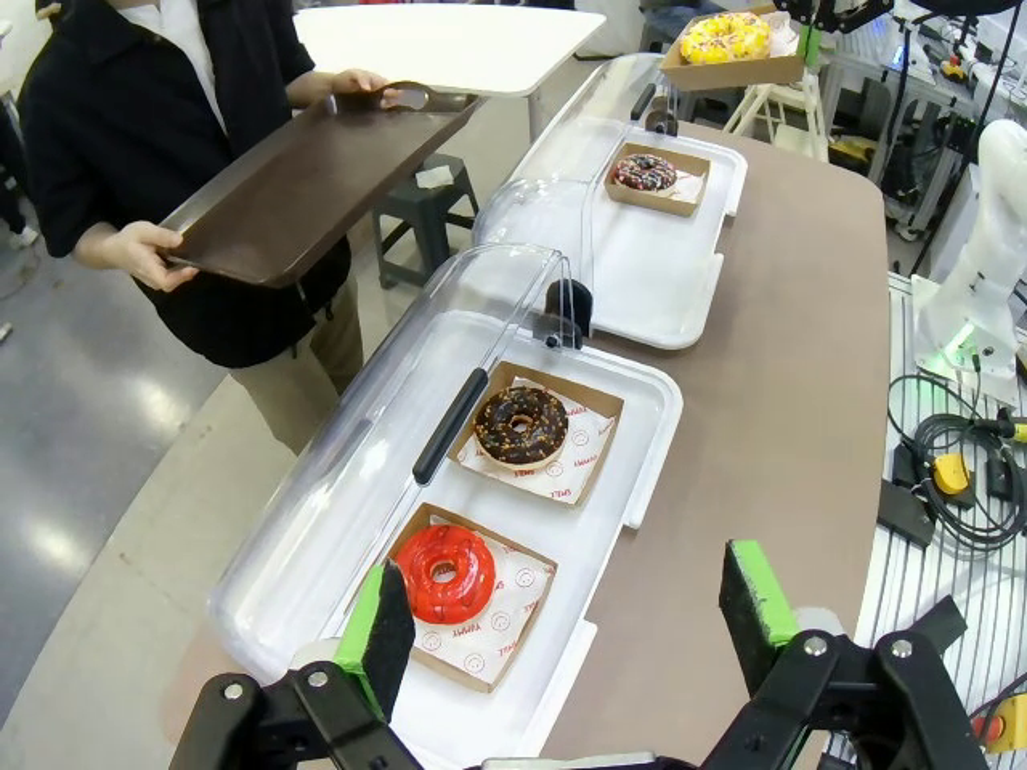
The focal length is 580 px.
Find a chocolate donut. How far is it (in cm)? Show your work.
Location: (522, 424)
Opposite edges: (474, 427), (567, 427)
Apparent size = 567 - 474 = 93 px
Real size ≈ 9.6 cm
Depth = focal length × real size / apparent size = 580 × 9.6 / 93 = 59.9 cm
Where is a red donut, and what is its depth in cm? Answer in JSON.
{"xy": [443, 549], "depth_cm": 51.4}
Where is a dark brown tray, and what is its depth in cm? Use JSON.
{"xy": [241, 215], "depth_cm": 52.1}
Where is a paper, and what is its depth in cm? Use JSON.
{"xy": [562, 480], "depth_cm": 56.9}
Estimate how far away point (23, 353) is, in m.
1.941
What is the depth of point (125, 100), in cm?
47.0
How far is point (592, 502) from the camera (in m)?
0.570
